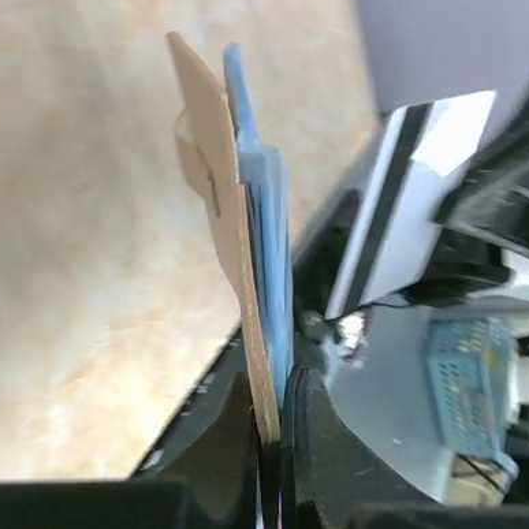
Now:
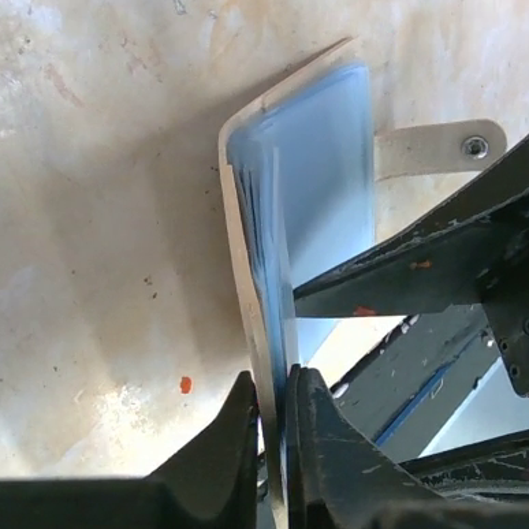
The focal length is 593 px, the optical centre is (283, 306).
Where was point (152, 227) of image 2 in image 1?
out of view
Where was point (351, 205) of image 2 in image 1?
[95, 298]
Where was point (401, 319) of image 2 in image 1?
[195, 381]
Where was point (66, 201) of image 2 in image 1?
out of view
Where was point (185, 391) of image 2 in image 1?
out of view
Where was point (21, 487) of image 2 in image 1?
on the gripper
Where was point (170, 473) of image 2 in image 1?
on the gripper
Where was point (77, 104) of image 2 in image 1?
out of view
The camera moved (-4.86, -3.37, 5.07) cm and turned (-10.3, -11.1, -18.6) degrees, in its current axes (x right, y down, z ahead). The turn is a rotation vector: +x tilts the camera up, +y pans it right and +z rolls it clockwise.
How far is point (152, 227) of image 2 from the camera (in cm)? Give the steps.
In image 1: out of view, so can't triangulate
Estimated depth ≈ 16.9 cm
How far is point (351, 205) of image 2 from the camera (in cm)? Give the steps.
In image 1: (95, 298)
Lens distortion: small
Corrected for the turn = (95, 298) rotated by (10.3, 11.1, 18.6) degrees = (240, 153)
Disparity in x = 240 - 351 = -111 px
Pixels from centre = 240 - 283 = -43 px
Depth = (focal length × move right - pixels from centre × move ahead) / disparity = (593 × (-4.86) - (-43) × 5.07) / (-111) = (-2881.98 - (-218.01)) / (-111) = -2663.97 / (-111) = 24.0 cm
